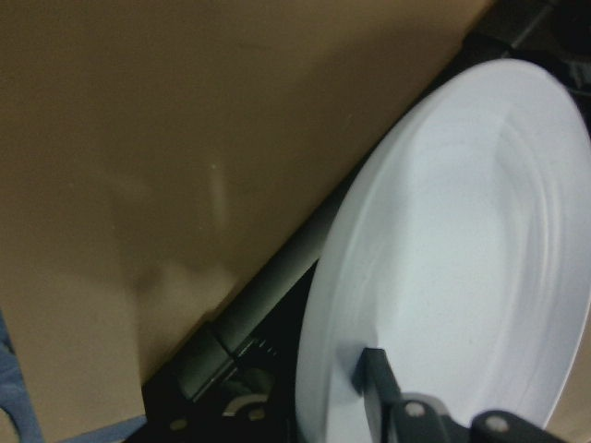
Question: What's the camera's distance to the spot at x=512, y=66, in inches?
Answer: Looks like 6.2 in.

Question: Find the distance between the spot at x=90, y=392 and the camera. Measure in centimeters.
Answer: About 18.1 cm from the camera.

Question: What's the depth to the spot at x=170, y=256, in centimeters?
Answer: The depth is 16.9 cm.

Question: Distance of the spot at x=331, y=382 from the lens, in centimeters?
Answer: It's roughly 12.8 cm from the lens.

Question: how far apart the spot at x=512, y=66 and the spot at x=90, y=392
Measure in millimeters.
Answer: Best guess: 211 mm.

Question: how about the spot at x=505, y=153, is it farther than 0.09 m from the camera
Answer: Yes.

